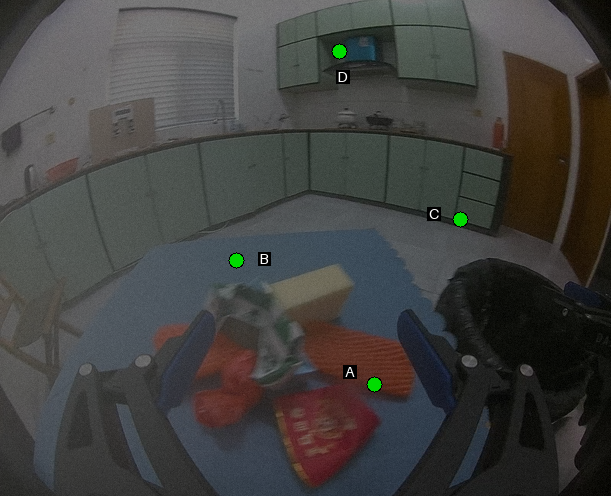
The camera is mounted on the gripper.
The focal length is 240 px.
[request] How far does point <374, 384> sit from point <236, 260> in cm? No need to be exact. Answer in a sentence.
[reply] I get 34 cm.
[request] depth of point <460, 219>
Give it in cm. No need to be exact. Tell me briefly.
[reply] 185 cm.
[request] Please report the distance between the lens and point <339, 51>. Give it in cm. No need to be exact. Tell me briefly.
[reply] 221 cm, roughly.
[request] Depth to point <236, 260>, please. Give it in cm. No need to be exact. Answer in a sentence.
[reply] The camera is 45 cm from point <236, 260>.
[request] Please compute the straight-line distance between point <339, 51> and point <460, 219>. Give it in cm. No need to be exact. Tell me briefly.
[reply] Around 254 cm, point to point.
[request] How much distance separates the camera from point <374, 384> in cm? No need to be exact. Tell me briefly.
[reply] Looks like 20 cm.
